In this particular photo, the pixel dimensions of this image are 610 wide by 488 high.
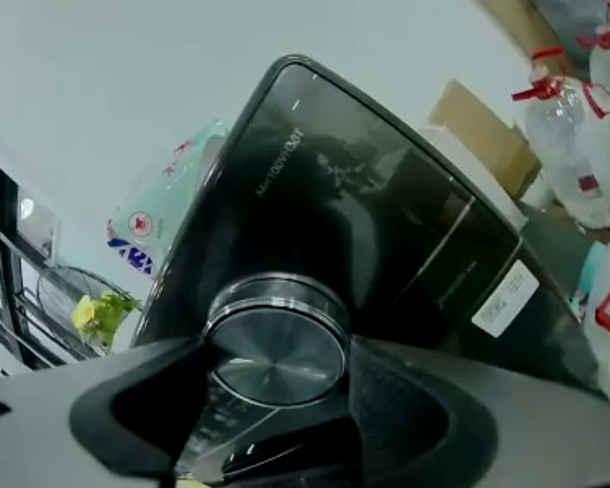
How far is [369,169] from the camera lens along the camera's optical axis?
88 mm

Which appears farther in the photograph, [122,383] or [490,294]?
[490,294]

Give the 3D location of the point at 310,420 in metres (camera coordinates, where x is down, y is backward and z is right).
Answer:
(0.105, -0.131, 0.005)

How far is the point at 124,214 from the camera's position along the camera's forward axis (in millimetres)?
185

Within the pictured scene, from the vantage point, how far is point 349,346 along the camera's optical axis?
9.3 centimetres

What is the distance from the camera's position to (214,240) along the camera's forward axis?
0.320 feet

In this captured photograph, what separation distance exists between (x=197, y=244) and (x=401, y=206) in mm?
85

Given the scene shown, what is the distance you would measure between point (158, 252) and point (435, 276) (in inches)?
8.66

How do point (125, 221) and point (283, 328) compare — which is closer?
point (283, 328)

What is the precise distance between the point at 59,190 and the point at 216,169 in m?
1.304

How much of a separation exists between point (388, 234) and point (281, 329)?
0.056 m

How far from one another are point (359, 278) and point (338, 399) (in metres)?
0.083

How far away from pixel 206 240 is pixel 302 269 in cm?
4.2

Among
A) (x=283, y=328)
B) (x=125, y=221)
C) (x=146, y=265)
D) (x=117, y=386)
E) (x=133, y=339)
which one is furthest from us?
(x=146, y=265)

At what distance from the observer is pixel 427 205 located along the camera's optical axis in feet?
0.306

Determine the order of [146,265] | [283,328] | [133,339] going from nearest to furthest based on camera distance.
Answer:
1. [283,328]
2. [133,339]
3. [146,265]

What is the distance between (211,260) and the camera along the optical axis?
0.329ft

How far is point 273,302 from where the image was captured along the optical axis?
0.087m

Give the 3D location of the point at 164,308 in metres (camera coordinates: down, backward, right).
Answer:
(0.034, -0.110, -0.070)

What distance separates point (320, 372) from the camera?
0.311 feet

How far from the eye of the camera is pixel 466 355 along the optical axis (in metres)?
0.123

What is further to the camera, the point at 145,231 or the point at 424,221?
the point at 145,231

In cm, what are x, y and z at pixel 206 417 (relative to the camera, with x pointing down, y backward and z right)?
(12.0, -14.1, -6.3)
